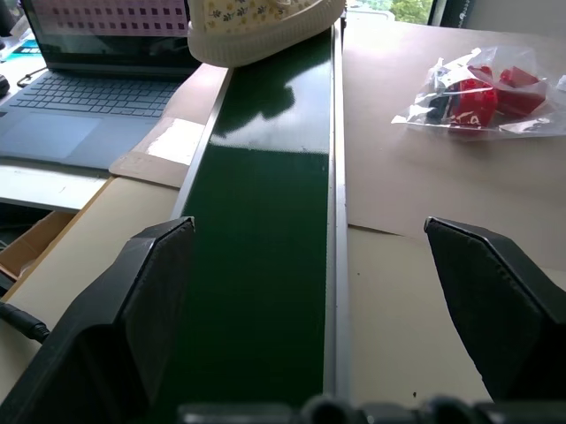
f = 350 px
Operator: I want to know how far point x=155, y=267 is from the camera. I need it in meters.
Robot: 0.071 meters.
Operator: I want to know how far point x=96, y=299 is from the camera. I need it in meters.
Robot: 0.061 meters.
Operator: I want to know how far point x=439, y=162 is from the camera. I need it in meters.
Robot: 0.292 meters.
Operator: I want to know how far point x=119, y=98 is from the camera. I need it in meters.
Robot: 0.549 meters.
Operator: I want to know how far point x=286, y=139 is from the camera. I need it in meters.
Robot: 0.249 meters.
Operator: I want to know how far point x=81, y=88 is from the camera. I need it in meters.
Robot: 0.578 meters.
